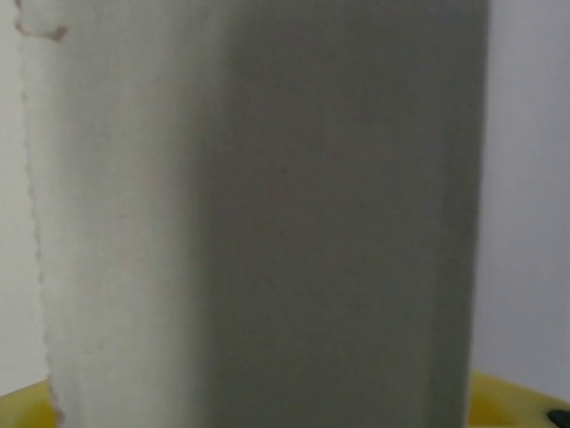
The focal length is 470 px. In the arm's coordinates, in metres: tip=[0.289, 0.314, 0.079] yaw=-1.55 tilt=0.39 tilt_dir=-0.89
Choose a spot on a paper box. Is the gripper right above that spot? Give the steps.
Paper box: at (259, 192)
Going straight down, the gripper lands at: (193, 253)
Gap right in the picture ≈ -0.010 m (measured in the arm's xy plane; from this camera angle, the point appears right of the landing spot)
Gap up in the picture ≈ 0.043 m
Picture right, in the arm's axes = (cos(yaw), sin(yaw)) = (cos(-1.55), sin(-1.55)) = (0.021, -1.000)
Picture up, in the arm's axes = (-sin(yaw), cos(yaw)) = (1.000, 0.021)
Move = gap right × picture right + gap up × picture up = -0.010 × (0.021, -1.000) + 0.043 × (1.000, 0.021) = (0.043, 0.011) m
Target = tip + move = (0.289, 0.314) + (0.043, 0.011) = (0.332, 0.325) m
Distance to move = √(0.043² + 0.011²) = 0.044 m
Lined up (within 0.02 m)? 0.044 ≥ 0.02, so no
